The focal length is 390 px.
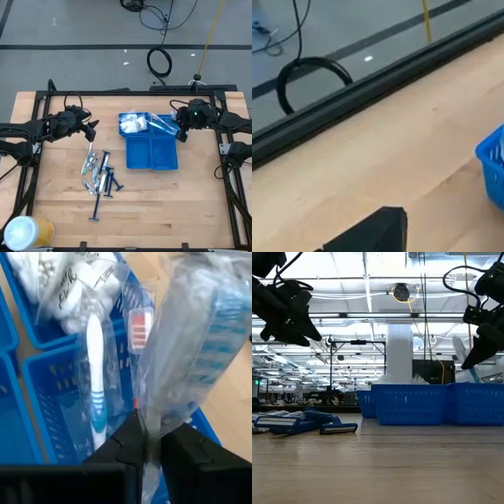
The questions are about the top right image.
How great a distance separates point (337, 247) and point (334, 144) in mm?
275

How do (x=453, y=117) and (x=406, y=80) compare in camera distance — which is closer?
(x=453, y=117)

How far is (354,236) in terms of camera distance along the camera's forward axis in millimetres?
83

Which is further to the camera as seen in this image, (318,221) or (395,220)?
(318,221)

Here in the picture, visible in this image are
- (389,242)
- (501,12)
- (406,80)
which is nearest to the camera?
(389,242)

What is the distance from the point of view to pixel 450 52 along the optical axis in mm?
422

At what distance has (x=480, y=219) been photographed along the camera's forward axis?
0.935ft

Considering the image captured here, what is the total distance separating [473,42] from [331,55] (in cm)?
152.2

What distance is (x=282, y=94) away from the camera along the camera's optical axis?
1497mm

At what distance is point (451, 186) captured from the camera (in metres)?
0.309

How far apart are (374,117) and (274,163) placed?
3.77 inches

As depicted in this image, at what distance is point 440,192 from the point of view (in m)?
0.306

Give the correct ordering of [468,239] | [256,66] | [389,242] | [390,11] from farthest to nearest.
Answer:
[390,11] → [256,66] → [468,239] → [389,242]

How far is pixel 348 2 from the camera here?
2.253 metres

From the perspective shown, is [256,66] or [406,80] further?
[256,66]

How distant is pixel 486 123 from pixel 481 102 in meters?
0.030

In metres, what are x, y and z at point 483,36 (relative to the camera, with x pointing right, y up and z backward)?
(0.123, 0.105, -0.444)

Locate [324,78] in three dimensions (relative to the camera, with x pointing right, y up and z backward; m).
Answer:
(-0.218, 0.202, -1.741)

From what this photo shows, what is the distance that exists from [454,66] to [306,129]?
175mm

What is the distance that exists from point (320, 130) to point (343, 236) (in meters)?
0.279

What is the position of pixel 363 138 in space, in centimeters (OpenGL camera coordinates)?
(-1.1, -1.2, -35.3)

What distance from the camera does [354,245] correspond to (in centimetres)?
7.8

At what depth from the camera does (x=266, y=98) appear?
171.4 cm
